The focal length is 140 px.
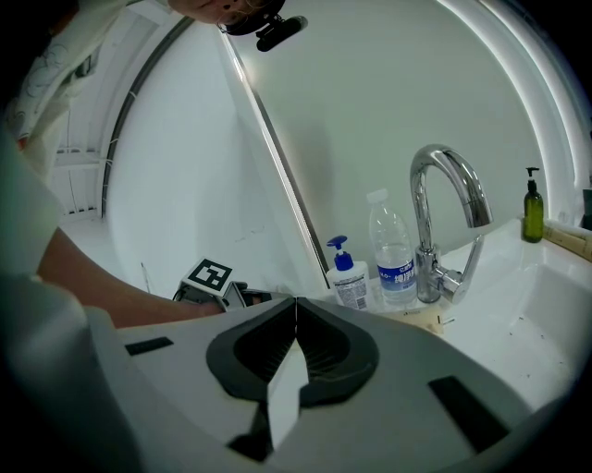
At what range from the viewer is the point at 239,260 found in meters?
0.38

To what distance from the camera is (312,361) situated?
8.0cm

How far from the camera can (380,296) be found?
8.79 inches

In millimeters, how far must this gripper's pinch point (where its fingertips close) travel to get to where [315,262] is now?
380

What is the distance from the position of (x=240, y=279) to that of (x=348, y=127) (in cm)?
58.9

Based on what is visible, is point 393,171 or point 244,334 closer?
point 244,334

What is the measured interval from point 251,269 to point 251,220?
135 mm

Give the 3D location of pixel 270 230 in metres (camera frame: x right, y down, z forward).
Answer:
(-0.065, -0.010, 0.336)

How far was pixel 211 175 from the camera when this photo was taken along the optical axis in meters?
0.37

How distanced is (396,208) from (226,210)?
0.52m

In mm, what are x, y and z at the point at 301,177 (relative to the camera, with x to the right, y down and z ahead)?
(13, -193, 457)

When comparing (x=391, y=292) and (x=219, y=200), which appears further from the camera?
(x=219, y=200)

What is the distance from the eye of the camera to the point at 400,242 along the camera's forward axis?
0.18m

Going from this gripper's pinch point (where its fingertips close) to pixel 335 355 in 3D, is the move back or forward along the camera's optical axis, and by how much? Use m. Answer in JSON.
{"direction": "back", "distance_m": 0.047}

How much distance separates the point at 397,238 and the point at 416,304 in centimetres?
13.2

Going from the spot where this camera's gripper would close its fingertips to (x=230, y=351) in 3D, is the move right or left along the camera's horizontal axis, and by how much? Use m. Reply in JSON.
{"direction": "left", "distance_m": 0.021}

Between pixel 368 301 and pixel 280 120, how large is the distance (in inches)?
24.03

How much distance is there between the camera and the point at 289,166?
1.507ft

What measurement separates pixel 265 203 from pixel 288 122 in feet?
1.14

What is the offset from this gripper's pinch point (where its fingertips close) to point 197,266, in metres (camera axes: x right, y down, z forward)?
(-0.145, -0.004, 0.078)

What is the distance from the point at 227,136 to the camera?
0.33 metres

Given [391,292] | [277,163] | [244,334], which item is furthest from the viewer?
[277,163]

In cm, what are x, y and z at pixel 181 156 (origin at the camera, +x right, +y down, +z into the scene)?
(-43.5, -29.4, 39.9)

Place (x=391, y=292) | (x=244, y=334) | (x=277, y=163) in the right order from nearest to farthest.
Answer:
(x=244, y=334) → (x=391, y=292) → (x=277, y=163)

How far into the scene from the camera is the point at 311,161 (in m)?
0.44

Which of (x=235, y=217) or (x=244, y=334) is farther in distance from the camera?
(x=235, y=217)

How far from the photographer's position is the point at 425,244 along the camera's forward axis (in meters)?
0.18
